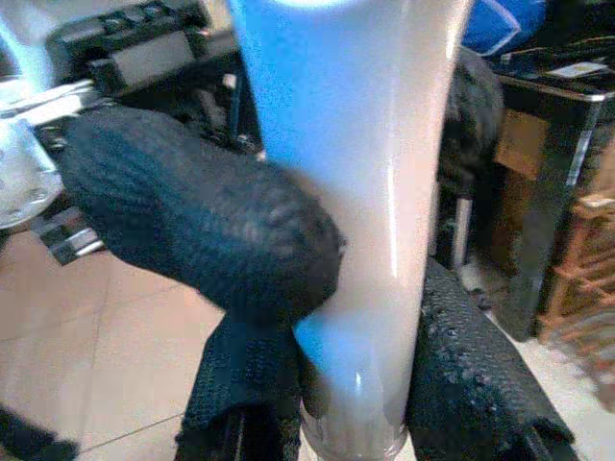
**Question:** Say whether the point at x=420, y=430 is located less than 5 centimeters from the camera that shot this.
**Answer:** No

